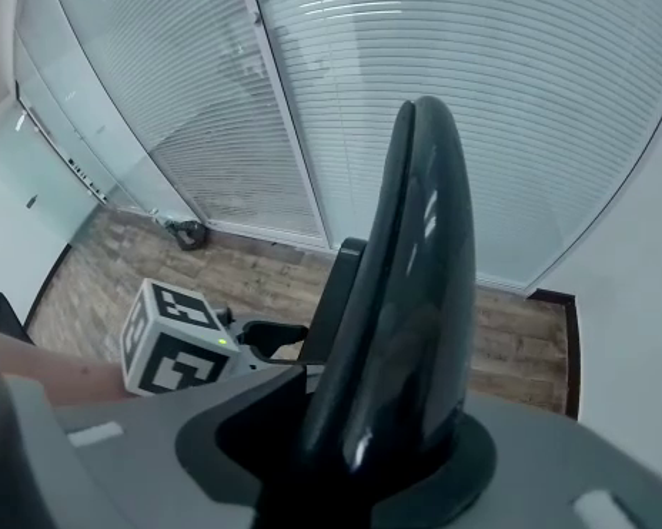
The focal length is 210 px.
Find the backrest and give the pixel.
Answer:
(415, 274)

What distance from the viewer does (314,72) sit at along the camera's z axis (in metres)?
0.49

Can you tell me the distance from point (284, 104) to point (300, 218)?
0.61 m

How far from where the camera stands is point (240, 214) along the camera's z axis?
51.08 inches

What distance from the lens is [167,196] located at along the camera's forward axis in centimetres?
136.4

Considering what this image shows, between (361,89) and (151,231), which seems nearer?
(361,89)

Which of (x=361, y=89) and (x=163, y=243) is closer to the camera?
(x=361, y=89)

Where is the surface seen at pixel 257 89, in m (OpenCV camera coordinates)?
(-0.249, -0.584, 0.583)

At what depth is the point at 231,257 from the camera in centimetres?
137.2

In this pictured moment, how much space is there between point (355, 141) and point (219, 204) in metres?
1.02

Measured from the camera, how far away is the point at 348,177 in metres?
0.79

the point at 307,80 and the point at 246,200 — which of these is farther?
the point at 246,200

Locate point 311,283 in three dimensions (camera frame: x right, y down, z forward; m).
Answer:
(-0.106, 0.101, 1.170)

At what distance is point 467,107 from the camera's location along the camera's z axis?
42.3cm

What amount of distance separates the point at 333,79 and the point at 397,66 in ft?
0.60

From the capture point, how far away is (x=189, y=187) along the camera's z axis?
1.22 metres

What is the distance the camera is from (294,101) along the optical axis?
59.2 centimetres

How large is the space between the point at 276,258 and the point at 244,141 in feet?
2.27
